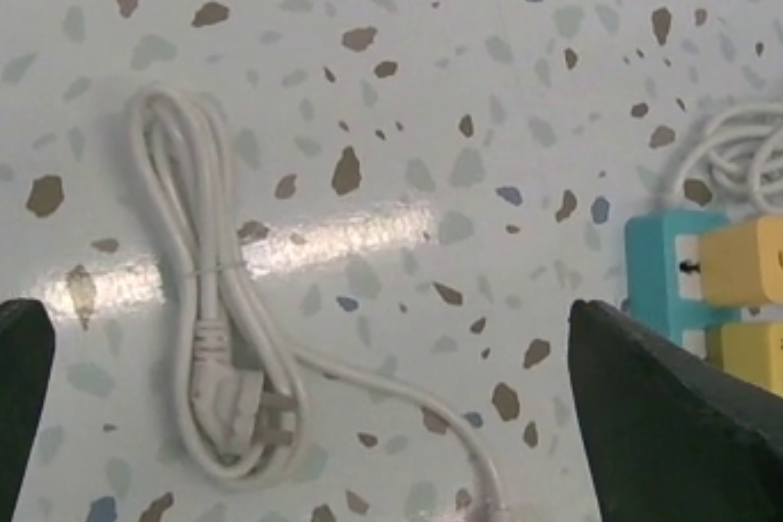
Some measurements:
> What's the camera's distance to the small yellow-tan blocky plug seen at (749, 259)?
1. 17 in
2. 11 in
3. 4 in
4. 6 in
1
> which way to nudge the arm for the small yellow-tan blocky plug seen at (749, 259), left or right
1. right
2. left
1
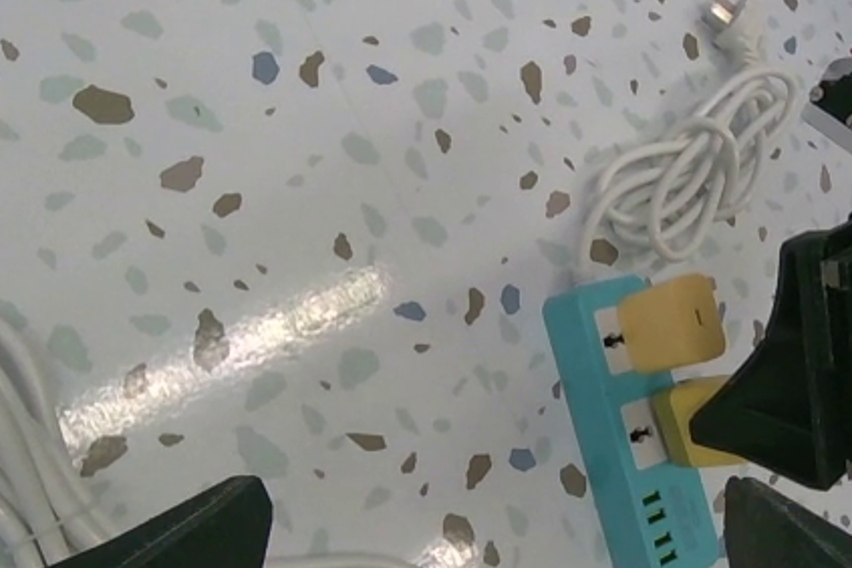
> What's the camera's distance to the small yellow-tan blocky plug seen at (669, 323)?
1. 21 in
2. 15 in
2
> which way to nudge the arm for the small yellow-tan blocky plug seen at (669, 323), left or right
1. left
2. right
2
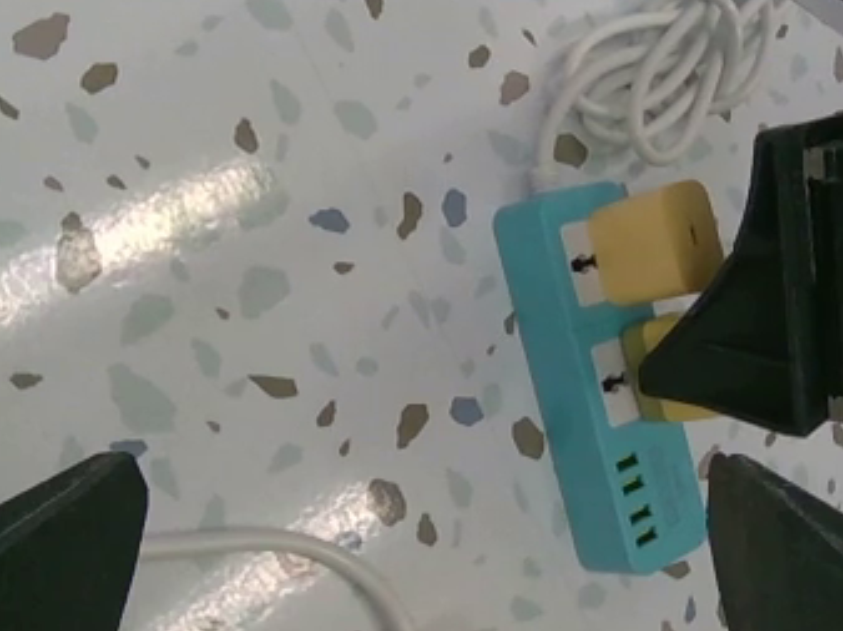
> What's the camera's distance to the small yellow-tan blocky plug seen at (654, 240)?
1. 14 in
2. 50 in
3. 27 in
1
> which way to nudge the arm for the small yellow-tan blocky plug seen at (654, 240), left or right
1. left
2. right
2
